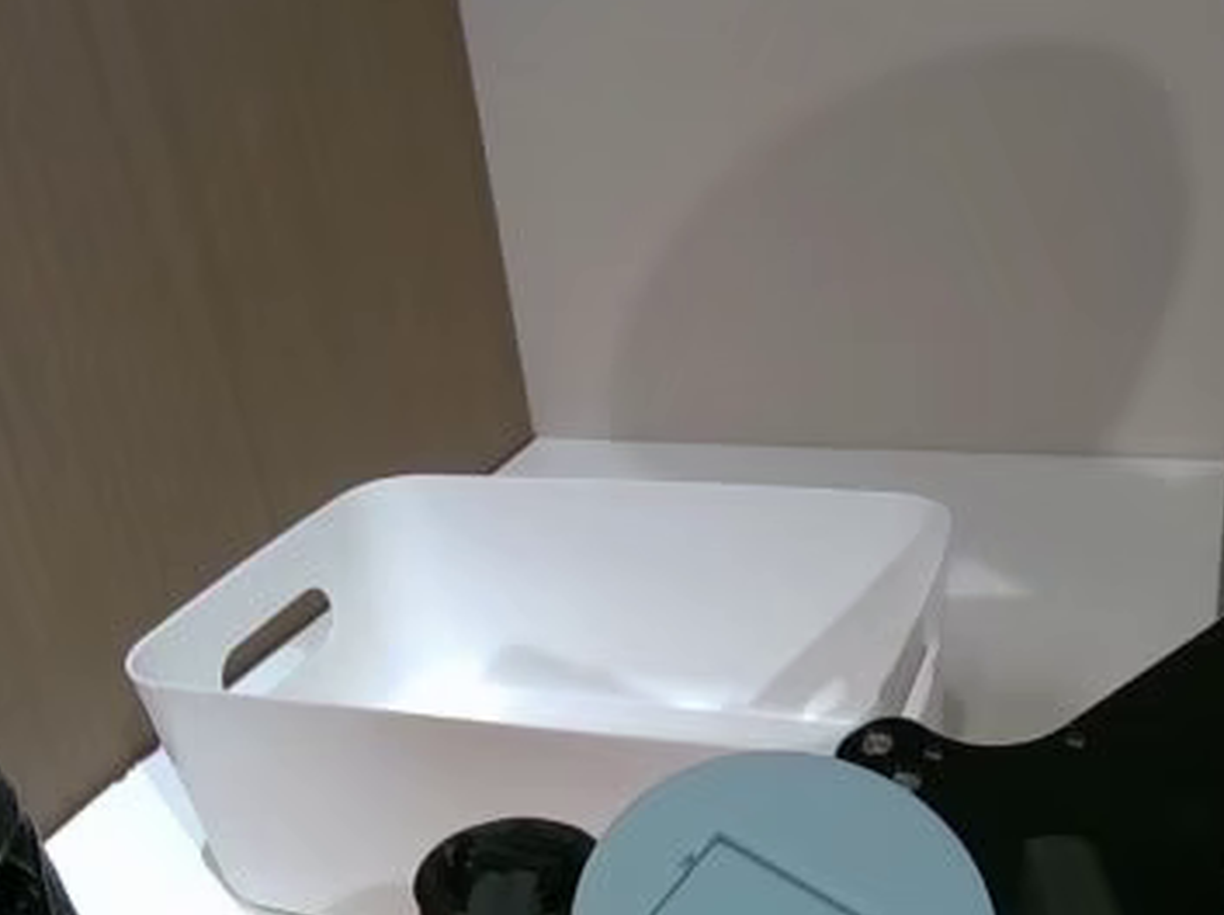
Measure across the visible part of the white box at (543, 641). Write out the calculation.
Actual size ≈ 31.1 cm
Edges: (191, 796), (880, 495)
Apparent size = √((880 - 191)² + (796 - 495)²) = 752 px
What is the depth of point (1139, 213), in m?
0.801
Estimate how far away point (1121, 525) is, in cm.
80.2
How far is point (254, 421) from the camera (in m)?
0.743
